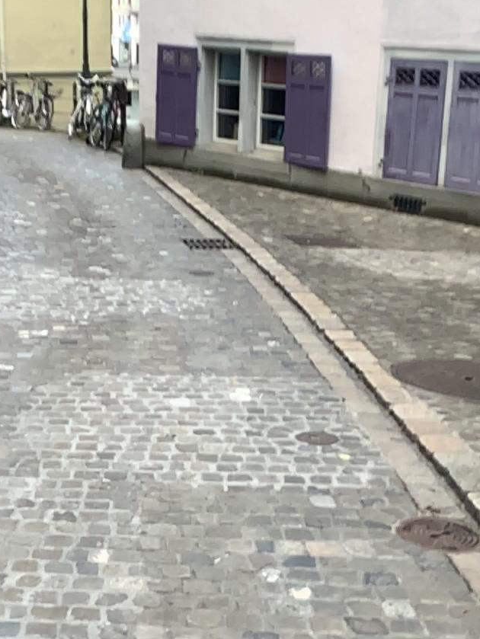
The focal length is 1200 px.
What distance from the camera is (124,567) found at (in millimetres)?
3582

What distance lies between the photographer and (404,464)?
4.64 m

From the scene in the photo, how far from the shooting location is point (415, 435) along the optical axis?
4940 millimetres

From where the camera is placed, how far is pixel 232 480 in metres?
4.35
